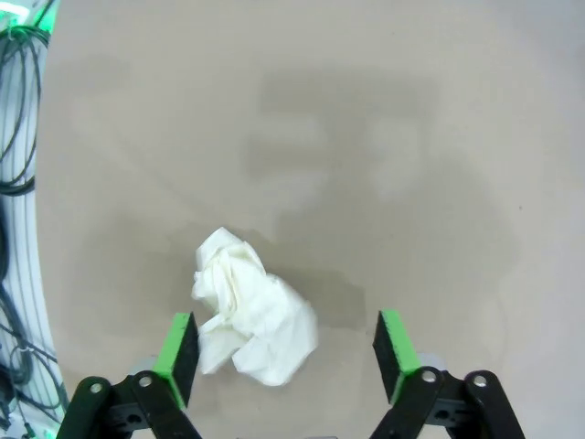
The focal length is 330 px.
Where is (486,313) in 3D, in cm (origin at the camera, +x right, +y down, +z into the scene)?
(10.2, 4.5, 15.0)

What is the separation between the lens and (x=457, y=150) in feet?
0.45

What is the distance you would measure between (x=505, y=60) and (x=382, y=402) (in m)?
0.19

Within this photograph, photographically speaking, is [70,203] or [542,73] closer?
[542,73]

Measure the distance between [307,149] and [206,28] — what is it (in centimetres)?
7.8

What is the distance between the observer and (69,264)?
6.70 inches

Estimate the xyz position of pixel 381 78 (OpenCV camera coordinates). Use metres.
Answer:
(0.040, -0.066, 0.134)

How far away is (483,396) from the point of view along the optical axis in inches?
3.11

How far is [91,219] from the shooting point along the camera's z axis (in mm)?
162

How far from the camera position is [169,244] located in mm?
160

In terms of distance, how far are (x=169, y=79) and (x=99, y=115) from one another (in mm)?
46

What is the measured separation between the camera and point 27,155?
0.31 m

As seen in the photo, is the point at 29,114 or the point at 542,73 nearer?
the point at 542,73

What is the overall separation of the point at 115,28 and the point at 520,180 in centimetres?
22.5

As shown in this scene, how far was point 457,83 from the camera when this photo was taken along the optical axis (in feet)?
0.43

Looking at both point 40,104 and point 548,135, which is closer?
point 548,135

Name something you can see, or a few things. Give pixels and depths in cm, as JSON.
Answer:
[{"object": "crumpled paper ball", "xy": [251, 320], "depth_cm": 12.9}, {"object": "brown table", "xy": [366, 137], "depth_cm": 14.0}]

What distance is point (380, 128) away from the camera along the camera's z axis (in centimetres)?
13.9
